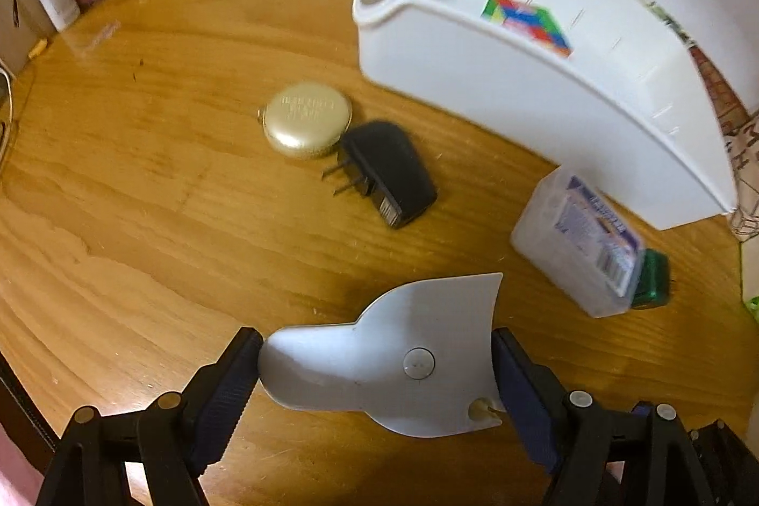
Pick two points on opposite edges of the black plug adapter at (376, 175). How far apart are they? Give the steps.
Actual span ≈ 6.4 cm
Endpoints: (349, 129), (405, 224)
Span in pixels = √((405 − 349)² + (224 − 129)²) = 110 px
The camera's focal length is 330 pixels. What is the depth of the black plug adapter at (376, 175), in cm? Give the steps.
Distance = focal length × actual span ÷ span in pixels = 330 × 6.4 ÷ 110 = 19.2 cm
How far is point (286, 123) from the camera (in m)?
0.187
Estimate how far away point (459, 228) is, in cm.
19.8
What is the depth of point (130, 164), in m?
0.185
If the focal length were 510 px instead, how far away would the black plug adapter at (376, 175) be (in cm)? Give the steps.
Distance = focal length × actual span ÷ span in pixels = 510 × 6.4 ÷ 110 = 29.7 cm
